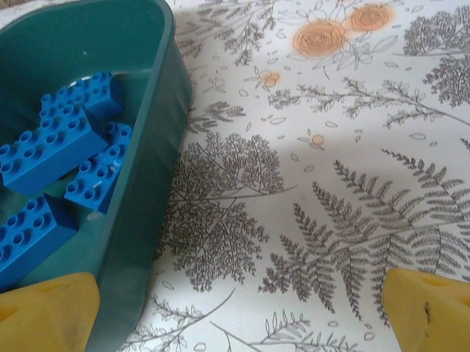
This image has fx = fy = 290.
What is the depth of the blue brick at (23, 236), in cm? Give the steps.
Actual size: about 3.7 cm
Opposite edges: (8, 218), (43, 260)
Size in the image = sqrt((43 - 8)^2 + (260 - 218)^2) = 55 px
Distance = focal length * actual size / size in the image = 290 * 3.7 / 55 = 19.5 cm
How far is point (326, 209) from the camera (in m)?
0.169
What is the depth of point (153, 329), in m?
0.164
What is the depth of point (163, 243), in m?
0.185
